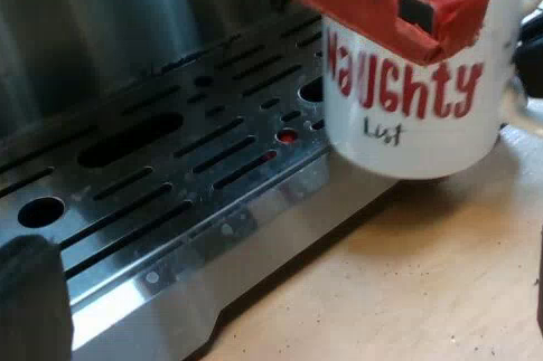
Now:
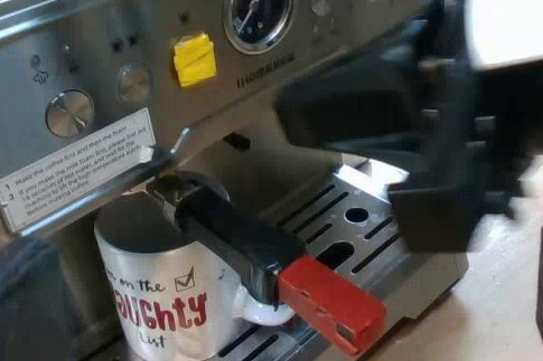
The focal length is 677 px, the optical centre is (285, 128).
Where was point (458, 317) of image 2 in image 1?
[508, 163]
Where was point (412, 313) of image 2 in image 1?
hidden
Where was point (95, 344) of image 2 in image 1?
[22, 152]
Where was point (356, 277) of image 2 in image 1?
hidden
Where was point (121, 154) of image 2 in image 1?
out of view
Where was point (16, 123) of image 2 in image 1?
out of view
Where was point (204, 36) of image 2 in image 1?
out of view
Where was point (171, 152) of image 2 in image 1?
out of view
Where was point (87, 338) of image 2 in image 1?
[12, 144]
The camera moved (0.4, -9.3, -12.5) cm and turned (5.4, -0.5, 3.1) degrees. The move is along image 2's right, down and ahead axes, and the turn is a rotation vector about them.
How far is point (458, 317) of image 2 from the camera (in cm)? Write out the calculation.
In image 1: (508, 163)
Lens distortion: small
Without the rotation = (508, 163) rotated by (-5.4, 0.5, -3.1) degrees = (520, 215)
Disparity in y = 215 - 317 = -102 px
Pixels from centre = 215 - 128 = 87 px
Depth = (focal length · move down - pixels from centre · move ahead) / disparity = (677 · (-9.3) - 87 · (-12.5)) / (-102) = (-6296.1 - (-1087.5)) / (-102) = -5208.6 / (-102) = 51.1 cm
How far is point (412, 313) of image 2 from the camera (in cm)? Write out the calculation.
In image 1: hidden, so can't triangulate
Depth ≈ 49.3 cm
